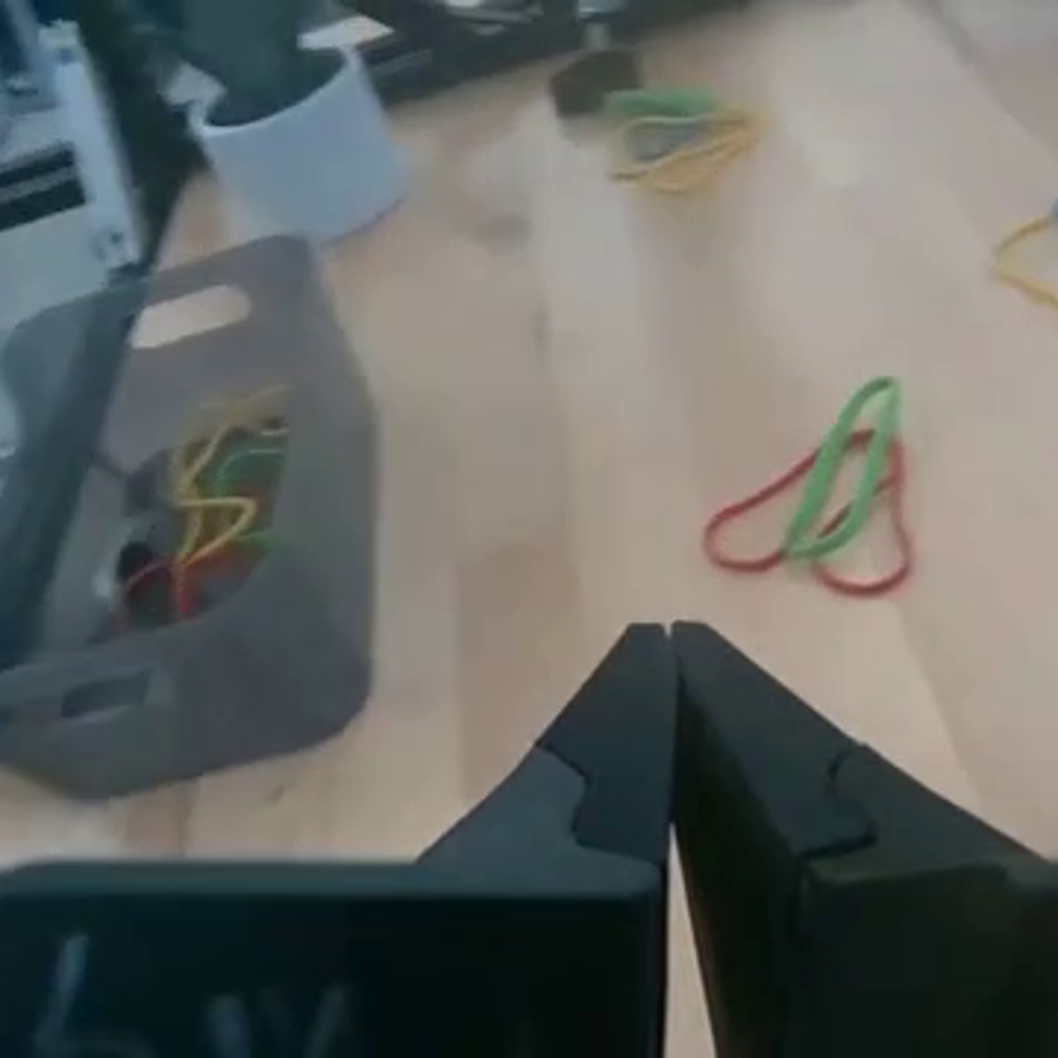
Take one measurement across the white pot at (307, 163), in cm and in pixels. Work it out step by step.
Physical size ~ 9.7 cm
Edge pixels: (223, 190), (384, 117)
Size in pixels = sqrt((384 - 223)**2 + (190 - 117)**2) = 177 px
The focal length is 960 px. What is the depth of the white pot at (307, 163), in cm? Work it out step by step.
Depth = focal length * physical size / size in pixels = 960 * 9.7 / 177 = 52.6 cm
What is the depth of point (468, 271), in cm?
48.0
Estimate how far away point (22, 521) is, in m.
0.364
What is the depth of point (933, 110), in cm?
46.8
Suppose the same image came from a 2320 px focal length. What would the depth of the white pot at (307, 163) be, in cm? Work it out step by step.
Depth = focal length * physical size / size in pixels = 2320 * 9.7 / 177 = 127.1 cm
